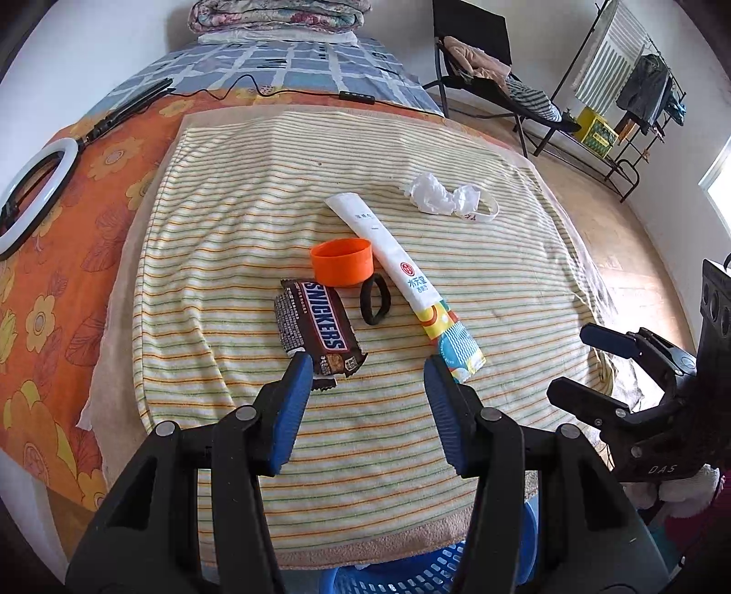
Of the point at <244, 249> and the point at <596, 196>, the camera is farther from the point at <596, 196>.
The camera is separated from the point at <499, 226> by 31.9 cm.
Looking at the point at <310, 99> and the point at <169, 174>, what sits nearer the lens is the point at <169, 174>.
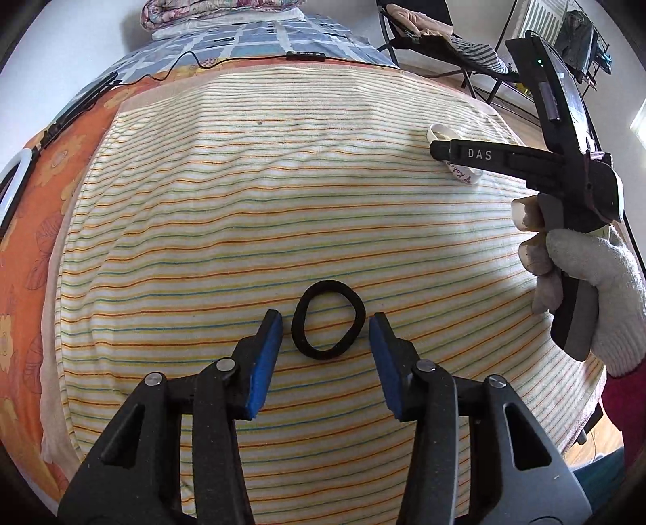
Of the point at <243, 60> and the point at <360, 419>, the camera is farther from the point at <243, 60>.
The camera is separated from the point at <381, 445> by 9.6 cm.
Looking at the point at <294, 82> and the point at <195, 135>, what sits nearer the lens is the point at <195, 135>.
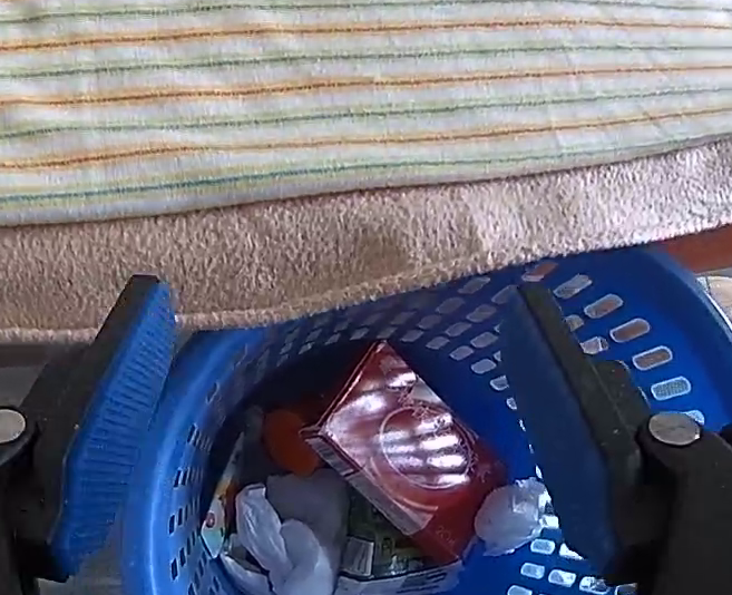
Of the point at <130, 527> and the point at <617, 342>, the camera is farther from the point at <617, 342>.
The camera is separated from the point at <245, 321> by 16.8 cm.
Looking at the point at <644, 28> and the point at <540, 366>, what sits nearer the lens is the point at <540, 366>.
